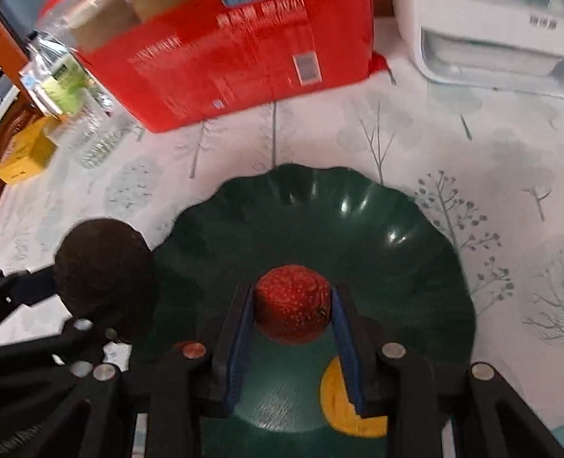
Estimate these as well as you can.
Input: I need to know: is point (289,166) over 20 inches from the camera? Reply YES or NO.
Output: NO.
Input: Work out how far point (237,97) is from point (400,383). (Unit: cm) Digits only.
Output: 29.6
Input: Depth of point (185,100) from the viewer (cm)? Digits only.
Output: 28.6
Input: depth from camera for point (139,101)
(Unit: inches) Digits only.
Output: 10.8
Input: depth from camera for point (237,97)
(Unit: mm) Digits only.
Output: 292
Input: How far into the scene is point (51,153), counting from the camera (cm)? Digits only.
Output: 42.3
